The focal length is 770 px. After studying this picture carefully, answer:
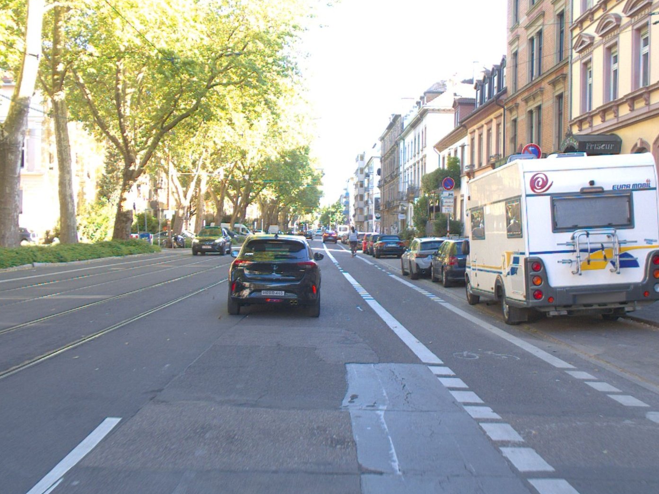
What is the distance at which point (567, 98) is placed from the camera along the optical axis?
3065 centimetres

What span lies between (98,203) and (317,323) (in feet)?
200

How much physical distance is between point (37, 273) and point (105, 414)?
2106cm

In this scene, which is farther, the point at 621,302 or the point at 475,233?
the point at 475,233

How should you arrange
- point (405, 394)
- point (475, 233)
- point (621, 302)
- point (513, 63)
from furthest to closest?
1. point (513, 63)
2. point (475, 233)
3. point (621, 302)
4. point (405, 394)

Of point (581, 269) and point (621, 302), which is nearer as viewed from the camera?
point (581, 269)

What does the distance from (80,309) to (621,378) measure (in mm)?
9831

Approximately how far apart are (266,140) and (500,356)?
6509 cm

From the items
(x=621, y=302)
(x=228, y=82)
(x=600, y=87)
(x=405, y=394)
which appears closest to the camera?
(x=405, y=394)

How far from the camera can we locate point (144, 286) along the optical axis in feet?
66.2

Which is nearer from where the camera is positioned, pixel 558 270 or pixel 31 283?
pixel 558 270

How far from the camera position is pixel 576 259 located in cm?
1223

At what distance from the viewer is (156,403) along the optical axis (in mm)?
6852

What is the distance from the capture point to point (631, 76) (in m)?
24.2

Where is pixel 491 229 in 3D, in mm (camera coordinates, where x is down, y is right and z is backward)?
(-320, 3173, -14979)

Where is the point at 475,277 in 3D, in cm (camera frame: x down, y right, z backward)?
(64, 323, -1698)

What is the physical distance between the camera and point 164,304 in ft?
51.1

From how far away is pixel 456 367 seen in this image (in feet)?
29.8

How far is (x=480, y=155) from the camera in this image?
156 ft

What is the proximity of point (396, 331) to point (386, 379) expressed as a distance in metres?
4.10

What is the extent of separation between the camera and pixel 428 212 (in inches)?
2366

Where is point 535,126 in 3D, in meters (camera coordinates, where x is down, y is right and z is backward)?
(-5.30, 9.50, -35.17)

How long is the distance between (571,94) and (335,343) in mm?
22655
